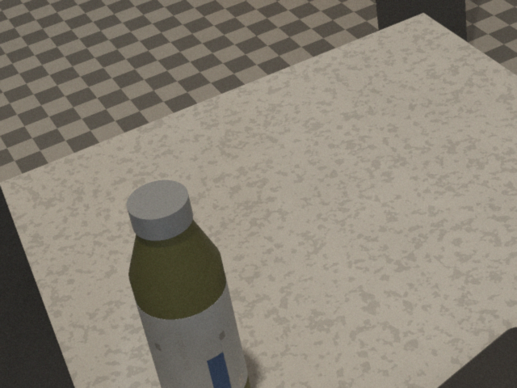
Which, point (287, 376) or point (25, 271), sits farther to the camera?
point (287, 376)

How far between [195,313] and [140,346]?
4.72 inches

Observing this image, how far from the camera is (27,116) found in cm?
229.5

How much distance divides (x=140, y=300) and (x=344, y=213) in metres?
0.212

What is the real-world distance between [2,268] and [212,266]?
10.6 cm

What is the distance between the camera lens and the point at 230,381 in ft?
1.919

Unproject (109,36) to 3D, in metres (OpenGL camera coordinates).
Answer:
(-0.335, 0.353, -2.511)

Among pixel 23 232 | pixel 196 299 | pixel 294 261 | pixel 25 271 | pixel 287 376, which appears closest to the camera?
pixel 25 271

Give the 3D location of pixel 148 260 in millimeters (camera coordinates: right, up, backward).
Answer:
(-53, -32, -536)

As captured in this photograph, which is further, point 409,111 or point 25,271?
point 409,111

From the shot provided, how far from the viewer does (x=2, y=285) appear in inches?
19.39

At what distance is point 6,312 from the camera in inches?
19.59

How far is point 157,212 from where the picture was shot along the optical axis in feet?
1.719

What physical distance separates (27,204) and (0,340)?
29.8cm

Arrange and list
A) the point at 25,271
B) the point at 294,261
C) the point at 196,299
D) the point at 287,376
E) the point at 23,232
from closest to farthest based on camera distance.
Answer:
the point at 25,271 → the point at 196,299 → the point at 287,376 → the point at 294,261 → the point at 23,232

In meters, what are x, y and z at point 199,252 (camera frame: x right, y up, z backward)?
(-0.028, -0.028, -0.541)

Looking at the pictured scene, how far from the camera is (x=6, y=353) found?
0.503m

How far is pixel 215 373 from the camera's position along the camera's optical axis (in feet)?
1.887

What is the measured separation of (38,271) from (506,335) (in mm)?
304

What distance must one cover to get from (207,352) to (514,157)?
0.286 meters

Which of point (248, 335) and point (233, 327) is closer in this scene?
point (233, 327)

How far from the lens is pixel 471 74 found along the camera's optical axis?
0.830 metres

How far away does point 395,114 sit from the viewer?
80.5cm
